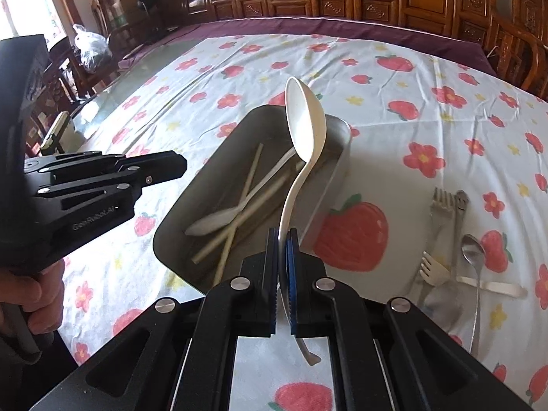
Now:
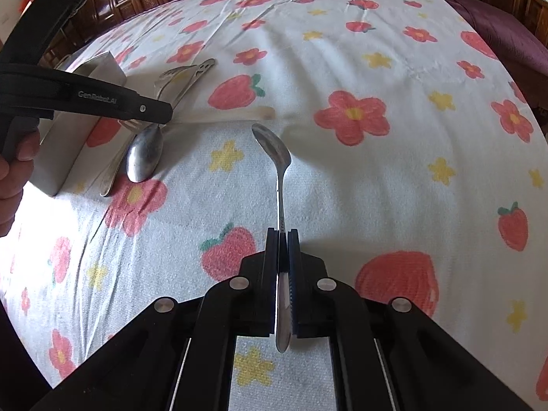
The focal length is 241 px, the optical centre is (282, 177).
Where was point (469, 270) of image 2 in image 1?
out of view
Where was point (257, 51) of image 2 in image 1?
[495, 198]
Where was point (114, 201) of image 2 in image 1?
hidden
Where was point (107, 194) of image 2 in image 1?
hidden
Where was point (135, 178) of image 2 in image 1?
hidden
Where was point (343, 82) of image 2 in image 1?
[543, 255]
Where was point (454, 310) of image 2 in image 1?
out of view
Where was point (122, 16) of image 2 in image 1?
[217, 15]
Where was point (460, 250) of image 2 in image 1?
out of view
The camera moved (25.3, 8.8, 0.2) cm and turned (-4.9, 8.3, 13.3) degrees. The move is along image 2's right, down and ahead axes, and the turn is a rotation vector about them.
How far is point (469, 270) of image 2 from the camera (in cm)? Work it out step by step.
In image 1: out of view, so can't triangulate
Estimated depth ≈ 10.0 cm
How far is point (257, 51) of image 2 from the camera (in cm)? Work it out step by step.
In image 1: (495, 198)
Lens distortion: too large to triangulate
Estimated depth ≈ 23.8 cm
